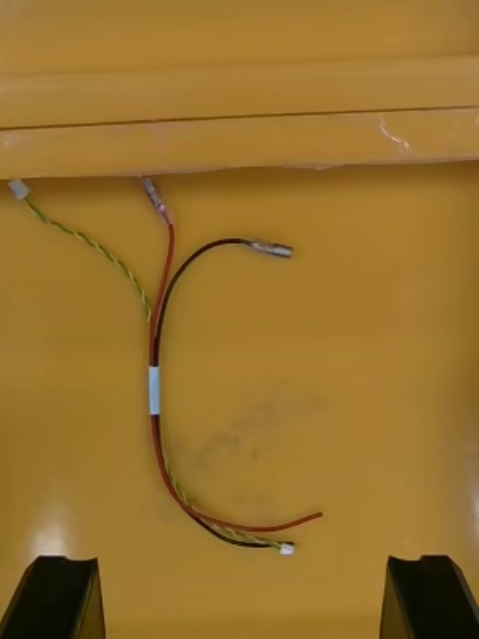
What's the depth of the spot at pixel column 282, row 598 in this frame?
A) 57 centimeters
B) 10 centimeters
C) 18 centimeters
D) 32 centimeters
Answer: D
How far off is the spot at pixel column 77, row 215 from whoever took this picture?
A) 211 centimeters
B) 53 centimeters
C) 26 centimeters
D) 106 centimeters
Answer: C
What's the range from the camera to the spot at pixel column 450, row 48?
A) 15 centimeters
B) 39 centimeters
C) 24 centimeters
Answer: C
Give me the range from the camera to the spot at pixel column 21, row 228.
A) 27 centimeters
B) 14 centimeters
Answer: A
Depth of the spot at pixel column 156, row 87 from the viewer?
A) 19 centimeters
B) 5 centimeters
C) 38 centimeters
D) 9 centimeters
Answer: A
